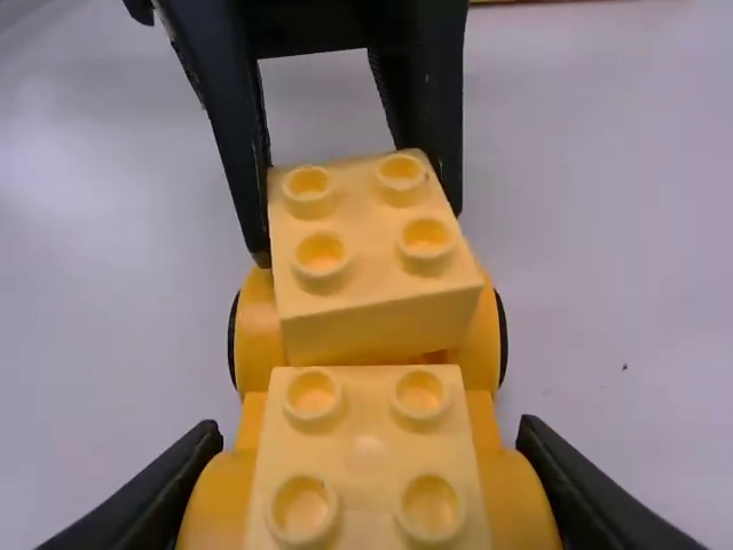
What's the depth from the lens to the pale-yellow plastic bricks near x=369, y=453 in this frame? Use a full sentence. The pale-yellow plastic bricks near x=369, y=453 sit 2.6 in from the camera.
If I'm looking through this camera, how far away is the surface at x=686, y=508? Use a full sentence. Looking through the camera, the surface at x=686, y=508 is about 3.7 in away.
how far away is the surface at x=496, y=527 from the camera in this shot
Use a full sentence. The camera's distance to the surface at x=496, y=527 comes out to 2.4 in.
